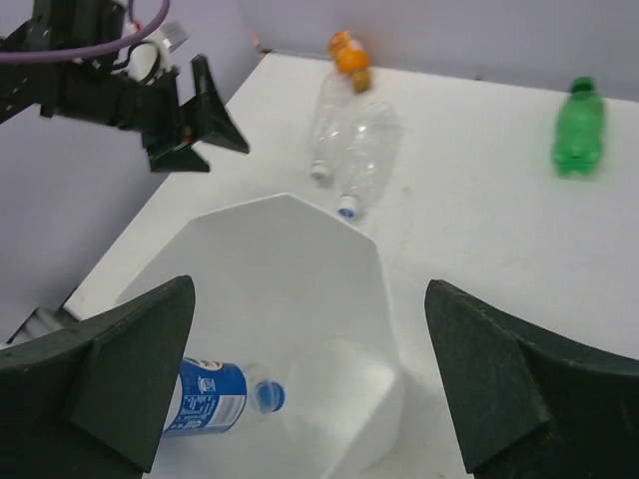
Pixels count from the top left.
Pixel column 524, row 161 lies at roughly 57.7 cm from the camera.
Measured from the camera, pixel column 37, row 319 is 71.7 cm away.
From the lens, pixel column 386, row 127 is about 69.6 cm away.
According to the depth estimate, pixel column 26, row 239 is 67.9 cm from the camera.
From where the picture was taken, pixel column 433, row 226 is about 57.0 cm away.
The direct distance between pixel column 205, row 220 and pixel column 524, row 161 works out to 48.3 cm.
